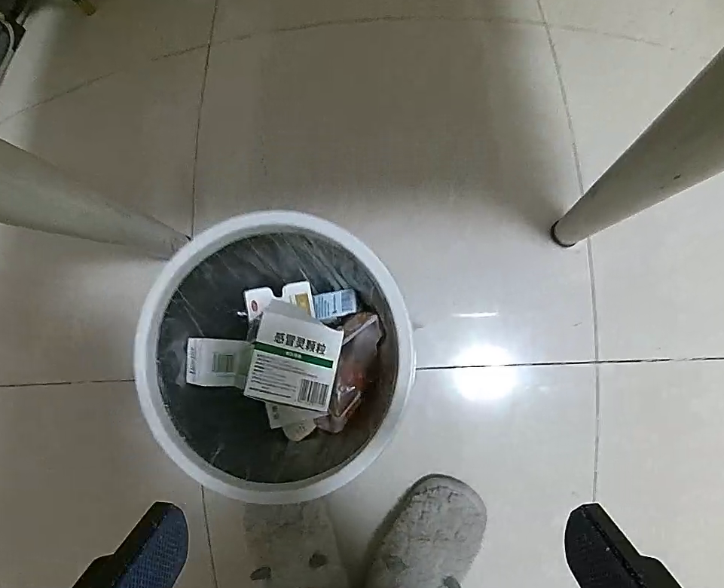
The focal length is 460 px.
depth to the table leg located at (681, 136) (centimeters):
27.0
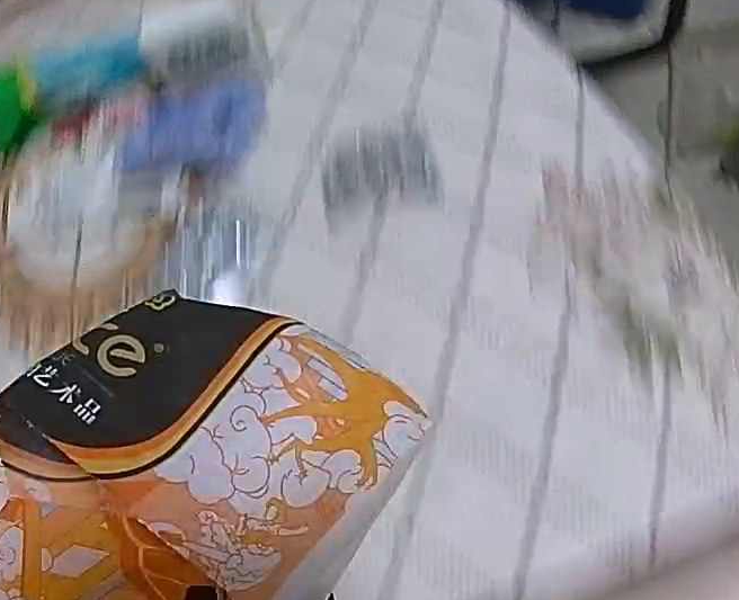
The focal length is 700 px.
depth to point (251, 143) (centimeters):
46.0
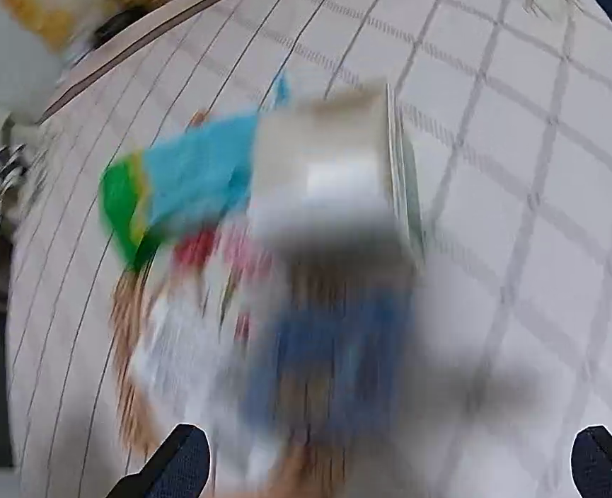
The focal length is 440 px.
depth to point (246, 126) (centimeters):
35.3
